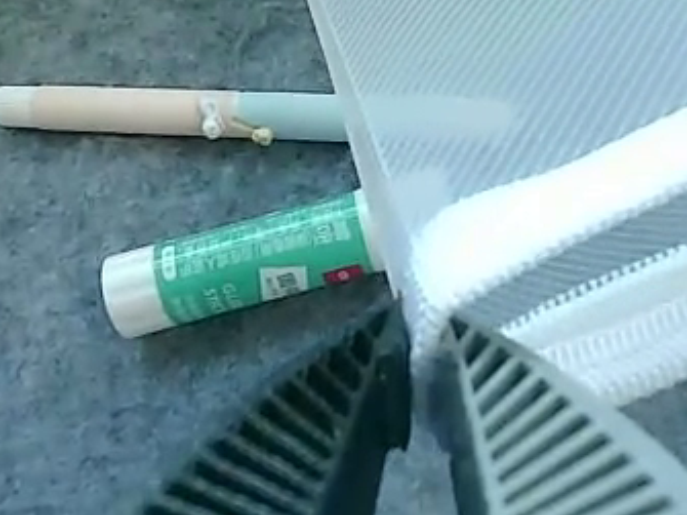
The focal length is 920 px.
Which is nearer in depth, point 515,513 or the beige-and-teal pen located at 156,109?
point 515,513
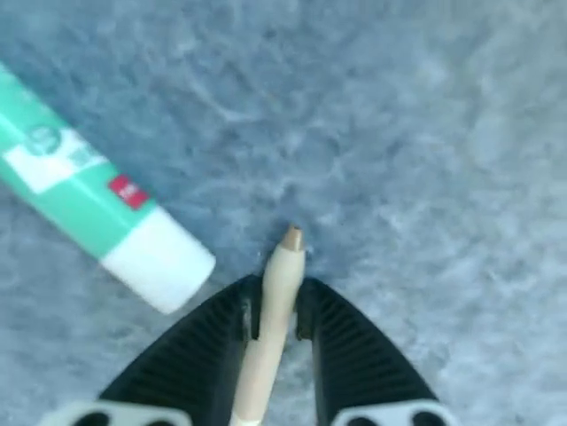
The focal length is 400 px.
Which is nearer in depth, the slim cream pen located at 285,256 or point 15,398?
the slim cream pen located at 285,256
